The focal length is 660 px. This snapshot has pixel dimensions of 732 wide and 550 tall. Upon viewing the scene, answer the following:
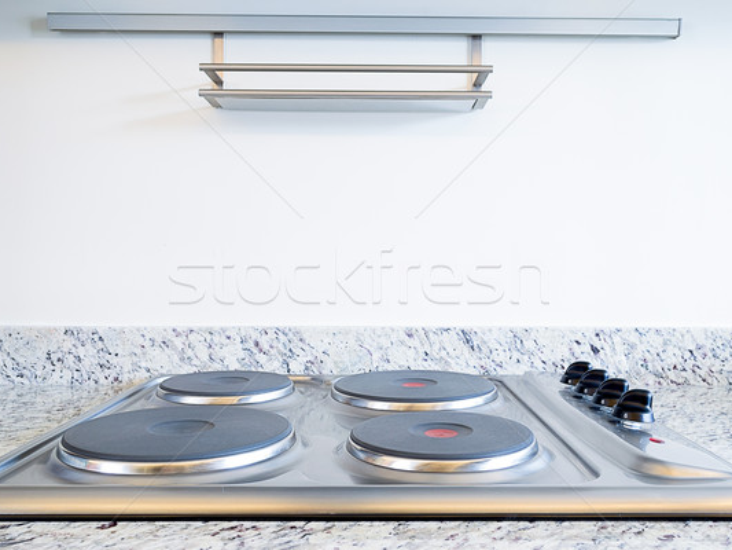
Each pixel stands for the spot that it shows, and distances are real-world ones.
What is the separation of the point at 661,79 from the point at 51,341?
49.2 inches

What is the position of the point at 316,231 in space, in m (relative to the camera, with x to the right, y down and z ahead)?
(-0.09, -0.08, 1.26)

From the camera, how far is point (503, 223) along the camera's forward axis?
1.26 meters

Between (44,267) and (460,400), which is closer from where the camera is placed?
(460,400)

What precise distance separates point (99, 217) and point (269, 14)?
504 millimetres

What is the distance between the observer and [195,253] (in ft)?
4.10

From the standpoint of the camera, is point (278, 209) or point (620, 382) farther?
point (278, 209)

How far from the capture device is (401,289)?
49.6 inches

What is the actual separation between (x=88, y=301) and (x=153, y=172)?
10.8 inches

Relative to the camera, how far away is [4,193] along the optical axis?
1.24 m

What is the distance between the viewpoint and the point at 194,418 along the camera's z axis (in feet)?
2.65

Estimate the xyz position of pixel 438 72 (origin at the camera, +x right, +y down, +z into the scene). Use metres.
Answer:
(0.12, -0.33, 1.08)

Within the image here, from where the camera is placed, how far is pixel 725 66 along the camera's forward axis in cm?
125

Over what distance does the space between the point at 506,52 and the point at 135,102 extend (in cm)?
71

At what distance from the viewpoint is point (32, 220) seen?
124 cm

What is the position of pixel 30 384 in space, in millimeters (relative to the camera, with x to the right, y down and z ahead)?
(-622, 203, 1214)

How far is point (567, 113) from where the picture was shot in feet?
4.11

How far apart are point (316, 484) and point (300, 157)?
78 cm

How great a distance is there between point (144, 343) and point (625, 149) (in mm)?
981

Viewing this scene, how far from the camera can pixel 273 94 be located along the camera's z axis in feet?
3.72
